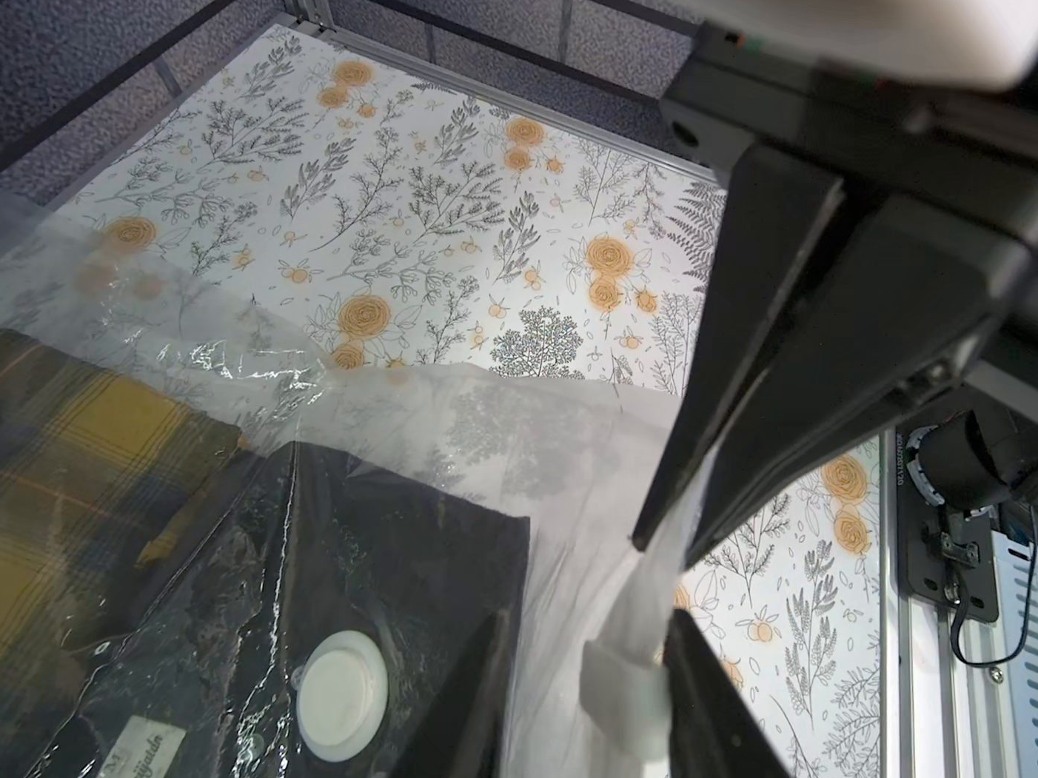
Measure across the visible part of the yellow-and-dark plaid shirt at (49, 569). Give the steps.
Physical span ≈ 19.4 cm
Opposite edges: (49, 348), (49, 738)
Span in pixels = 738 − 348 = 390 px
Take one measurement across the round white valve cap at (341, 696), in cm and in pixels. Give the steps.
Physical span ≈ 4.4 cm
Opposite edges: (297, 696), (386, 696)
Span in pixels = 386 − 297 = 89 px
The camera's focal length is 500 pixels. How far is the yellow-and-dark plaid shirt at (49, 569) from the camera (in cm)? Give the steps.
Distance from the camera = focal length × physical span ÷ span in pixels = 500 × 19.4 ÷ 390 = 24.9 cm
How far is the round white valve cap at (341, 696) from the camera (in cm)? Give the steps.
Distance from the camera = focal length × physical span ÷ span in pixels = 500 × 4.4 ÷ 89 = 24.7 cm
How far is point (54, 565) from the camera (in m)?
0.25
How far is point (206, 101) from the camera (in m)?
0.48
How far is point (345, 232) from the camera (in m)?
0.44
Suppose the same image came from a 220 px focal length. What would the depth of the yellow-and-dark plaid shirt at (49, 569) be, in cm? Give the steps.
Distance from the camera = focal length × physical span ÷ span in pixels = 220 × 19.4 ÷ 390 = 10.9 cm
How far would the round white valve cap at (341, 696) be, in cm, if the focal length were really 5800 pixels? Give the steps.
Distance from the camera = focal length × physical span ÷ span in pixels = 5800 × 4.4 ÷ 89 = 286.7 cm
